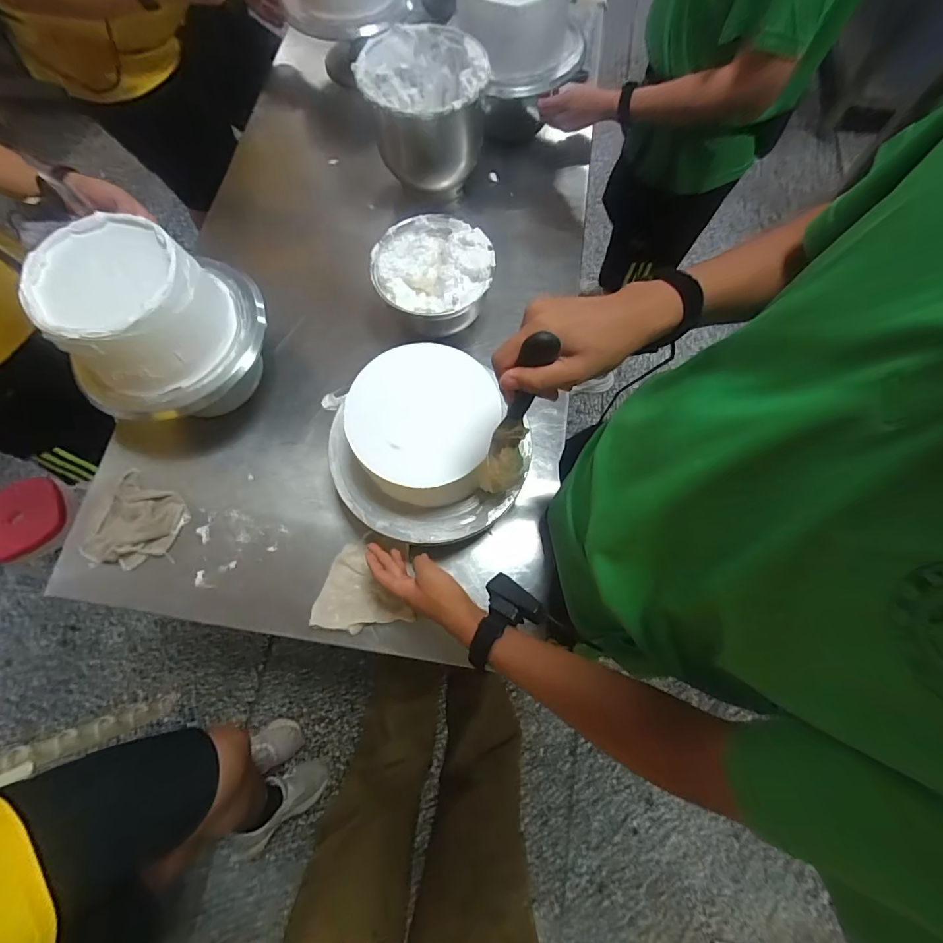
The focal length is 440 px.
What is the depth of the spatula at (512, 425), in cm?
44.1
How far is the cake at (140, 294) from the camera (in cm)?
60.5
